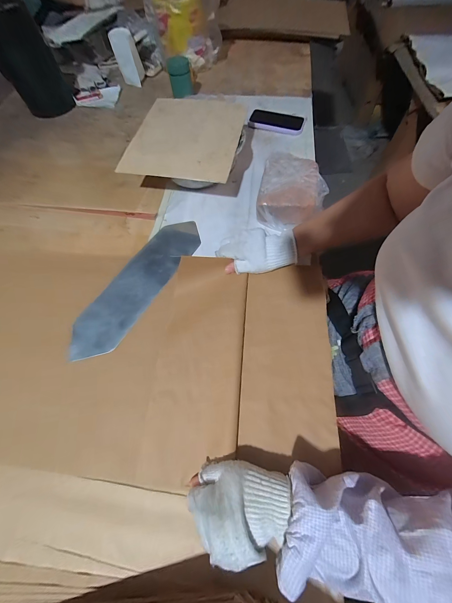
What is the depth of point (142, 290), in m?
0.44
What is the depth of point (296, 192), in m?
0.46
